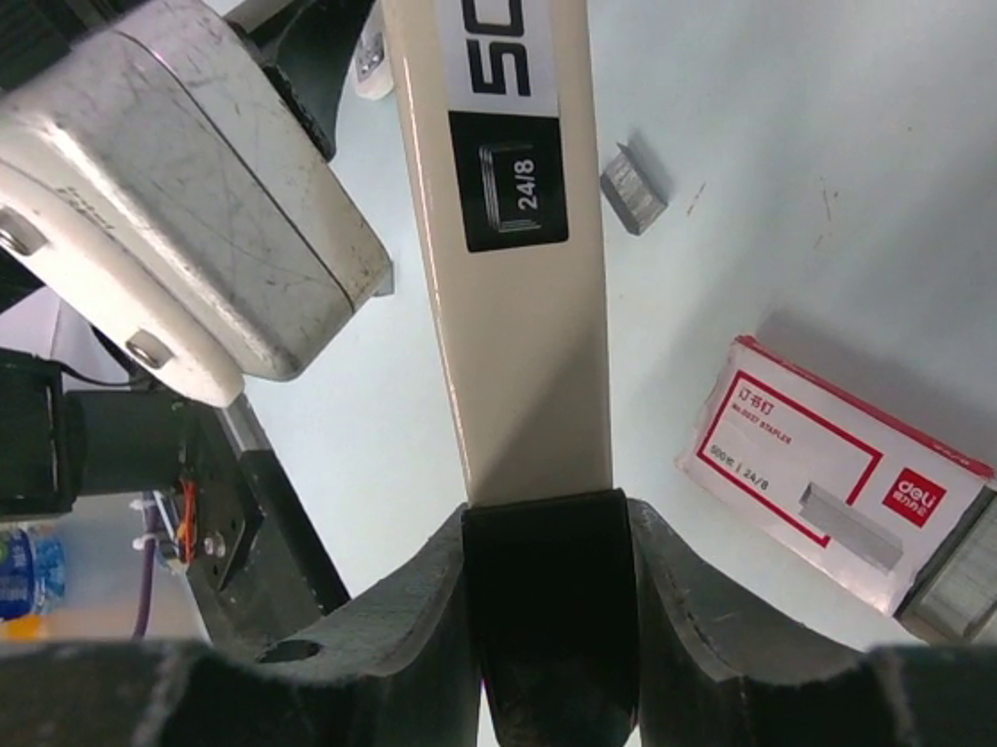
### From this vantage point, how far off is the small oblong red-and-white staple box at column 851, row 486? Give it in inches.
~6.8 inches

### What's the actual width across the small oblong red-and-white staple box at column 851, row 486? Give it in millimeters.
~41 millimeters

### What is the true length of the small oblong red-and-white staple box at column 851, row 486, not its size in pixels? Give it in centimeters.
~6.9 centimeters

